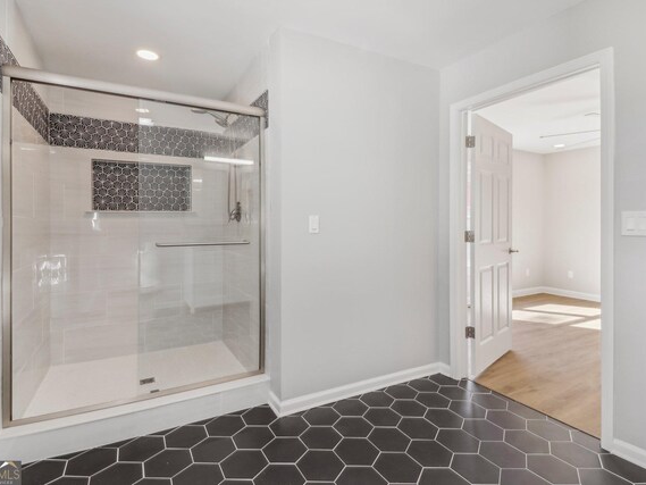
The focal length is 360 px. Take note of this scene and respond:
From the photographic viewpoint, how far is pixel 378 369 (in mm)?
2627

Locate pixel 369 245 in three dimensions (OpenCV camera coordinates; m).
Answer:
(0.33, 0.02, 2.57)

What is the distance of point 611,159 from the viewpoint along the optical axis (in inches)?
74.1

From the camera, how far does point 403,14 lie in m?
2.13

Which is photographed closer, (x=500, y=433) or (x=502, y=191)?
(x=500, y=433)

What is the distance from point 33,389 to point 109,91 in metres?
1.88

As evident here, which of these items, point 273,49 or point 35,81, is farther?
point 273,49

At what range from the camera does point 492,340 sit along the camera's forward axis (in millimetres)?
3075

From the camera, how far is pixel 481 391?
2589 mm

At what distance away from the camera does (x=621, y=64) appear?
1848 mm

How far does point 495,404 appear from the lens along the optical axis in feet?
7.88

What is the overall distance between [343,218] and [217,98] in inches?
76.0

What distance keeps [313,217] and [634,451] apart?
207 cm

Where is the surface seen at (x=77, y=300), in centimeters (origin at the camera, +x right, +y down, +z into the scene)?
(-202, 48, 287)

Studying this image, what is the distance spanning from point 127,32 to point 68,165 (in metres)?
1.20

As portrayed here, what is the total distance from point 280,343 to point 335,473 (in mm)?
788

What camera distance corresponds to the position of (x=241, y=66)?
277 cm

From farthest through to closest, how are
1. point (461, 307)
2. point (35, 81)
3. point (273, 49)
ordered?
point (461, 307) > point (273, 49) > point (35, 81)

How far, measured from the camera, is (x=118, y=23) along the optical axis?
2.16 meters

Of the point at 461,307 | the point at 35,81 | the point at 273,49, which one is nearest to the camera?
the point at 35,81

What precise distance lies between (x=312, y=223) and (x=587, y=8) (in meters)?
1.92

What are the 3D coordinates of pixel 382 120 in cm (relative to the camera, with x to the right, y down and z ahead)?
(42, -88, 259)

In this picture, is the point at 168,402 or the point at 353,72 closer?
the point at 168,402
